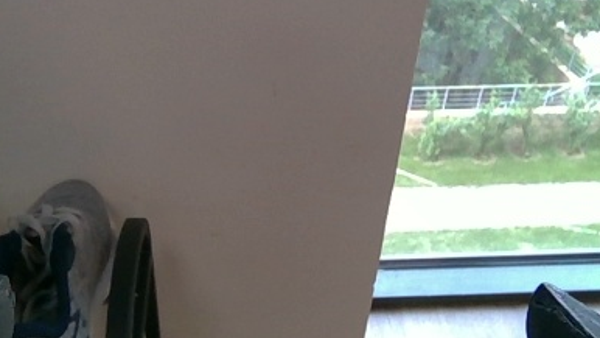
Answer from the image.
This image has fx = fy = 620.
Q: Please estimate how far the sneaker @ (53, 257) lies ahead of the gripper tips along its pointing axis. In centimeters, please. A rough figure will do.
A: 26 cm
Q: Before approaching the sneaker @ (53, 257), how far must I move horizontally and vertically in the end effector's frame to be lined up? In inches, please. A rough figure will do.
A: 5 in to the left / 8 in down
